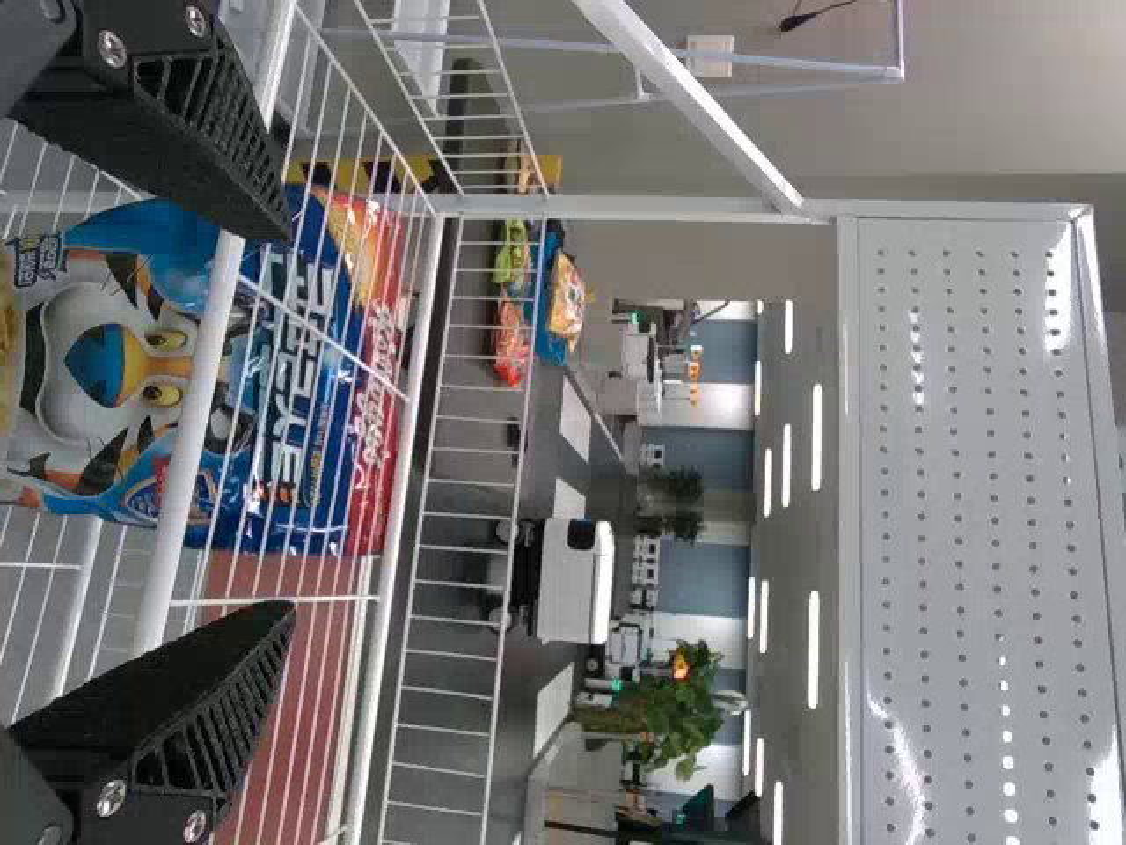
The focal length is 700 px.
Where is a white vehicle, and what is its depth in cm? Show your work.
Position in the image: (565, 555)
Edges: (543, 639), (554, 518)
Size in pixels = sqrt((554 - 543)**2 + (639 - 518)**2) = 121 px
True size ~ 70.2 cm
Depth = focal length * true size / size in pixels = 700 * 70.2 / 121 = 406.1 cm
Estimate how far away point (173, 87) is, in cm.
11.0
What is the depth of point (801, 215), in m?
0.56
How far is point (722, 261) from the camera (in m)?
2.00
